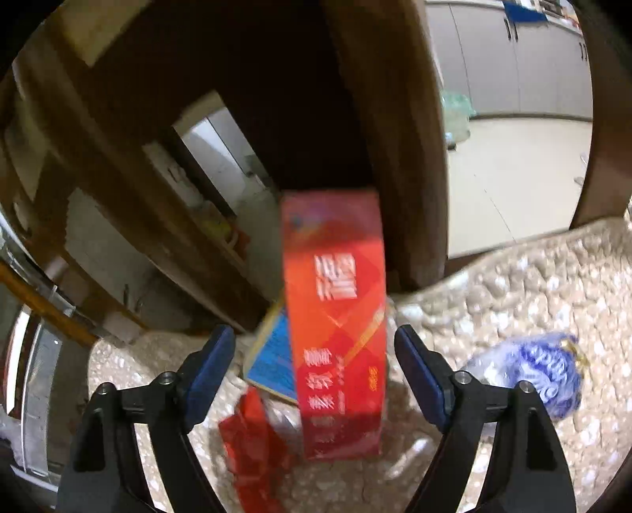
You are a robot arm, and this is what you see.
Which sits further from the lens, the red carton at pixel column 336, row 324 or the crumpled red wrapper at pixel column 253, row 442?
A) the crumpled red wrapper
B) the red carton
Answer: A
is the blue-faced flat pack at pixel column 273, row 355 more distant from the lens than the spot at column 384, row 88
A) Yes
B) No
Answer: A
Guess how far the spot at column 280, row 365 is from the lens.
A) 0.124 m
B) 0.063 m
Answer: A
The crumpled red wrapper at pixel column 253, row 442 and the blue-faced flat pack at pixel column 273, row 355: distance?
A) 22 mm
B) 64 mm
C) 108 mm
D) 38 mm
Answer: B
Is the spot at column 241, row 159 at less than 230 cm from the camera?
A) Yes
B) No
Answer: A
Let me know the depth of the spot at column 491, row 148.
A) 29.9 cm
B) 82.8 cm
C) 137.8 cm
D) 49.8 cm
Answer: B
